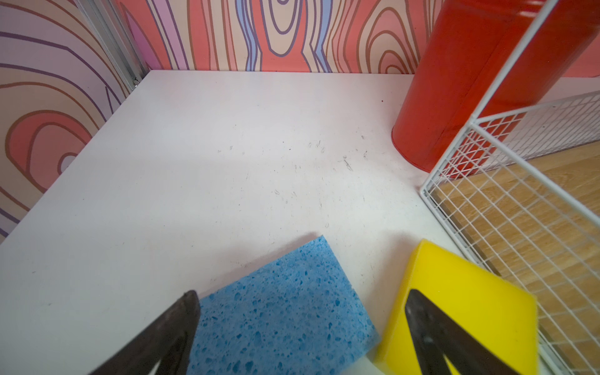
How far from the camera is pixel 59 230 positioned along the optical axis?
0.609ft

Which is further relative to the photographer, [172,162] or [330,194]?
[172,162]

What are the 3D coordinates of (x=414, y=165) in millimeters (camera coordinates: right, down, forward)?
(128, -20, 239)

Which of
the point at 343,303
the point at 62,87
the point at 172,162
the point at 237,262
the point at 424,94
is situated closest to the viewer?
the point at 343,303

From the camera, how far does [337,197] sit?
21.2 centimetres

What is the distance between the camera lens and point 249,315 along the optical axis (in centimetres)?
14.1

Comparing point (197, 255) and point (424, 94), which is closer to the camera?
point (197, 255)

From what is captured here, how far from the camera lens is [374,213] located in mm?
202

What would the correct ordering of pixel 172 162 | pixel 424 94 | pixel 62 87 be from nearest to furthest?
pixel 424 94 → pixel 172 162 → pixel 62 87

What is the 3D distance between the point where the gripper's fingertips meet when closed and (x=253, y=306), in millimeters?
66

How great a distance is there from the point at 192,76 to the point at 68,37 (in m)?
0.151

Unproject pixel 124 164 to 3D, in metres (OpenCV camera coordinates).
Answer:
(-0.198, -0.020, 0.234)

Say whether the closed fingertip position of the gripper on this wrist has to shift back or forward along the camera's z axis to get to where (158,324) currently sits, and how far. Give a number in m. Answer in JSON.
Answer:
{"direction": "back", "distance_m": 0.022}

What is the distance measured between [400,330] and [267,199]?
0.466ft

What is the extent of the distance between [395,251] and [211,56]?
41.5 cm

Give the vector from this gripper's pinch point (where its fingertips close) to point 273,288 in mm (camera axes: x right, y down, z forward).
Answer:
(-20, 19, 57)

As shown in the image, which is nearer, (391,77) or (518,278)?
(518,278)

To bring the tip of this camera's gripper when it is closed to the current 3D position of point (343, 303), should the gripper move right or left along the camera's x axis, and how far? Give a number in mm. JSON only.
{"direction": "right", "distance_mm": 30}

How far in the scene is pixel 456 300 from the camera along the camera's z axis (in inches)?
5.41

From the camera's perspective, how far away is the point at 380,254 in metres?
0.179

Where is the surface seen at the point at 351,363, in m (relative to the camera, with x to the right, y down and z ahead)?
(0.030, 0.102, 0.128)

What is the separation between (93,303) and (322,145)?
242 millimetres

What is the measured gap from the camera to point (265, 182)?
0.222 metres

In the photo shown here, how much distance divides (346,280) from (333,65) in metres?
0.368

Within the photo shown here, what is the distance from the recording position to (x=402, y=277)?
162 millimetres

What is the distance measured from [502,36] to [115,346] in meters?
0.325

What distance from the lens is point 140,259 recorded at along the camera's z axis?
0.562 ft
